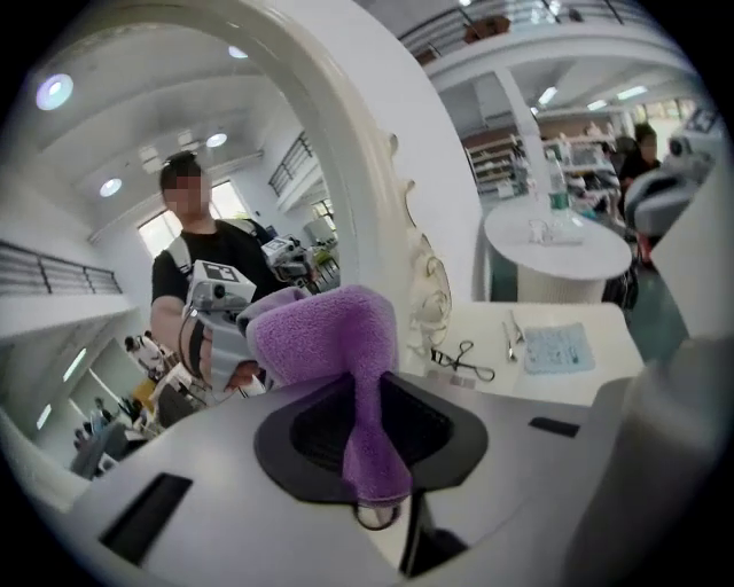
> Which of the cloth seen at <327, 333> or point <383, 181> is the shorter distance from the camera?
cloth seen at <327, 333>
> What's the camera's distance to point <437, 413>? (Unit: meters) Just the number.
0.061
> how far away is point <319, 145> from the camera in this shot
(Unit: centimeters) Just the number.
14.7
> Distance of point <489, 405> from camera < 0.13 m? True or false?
true
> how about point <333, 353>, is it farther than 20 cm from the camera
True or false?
false
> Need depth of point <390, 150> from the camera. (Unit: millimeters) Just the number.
165
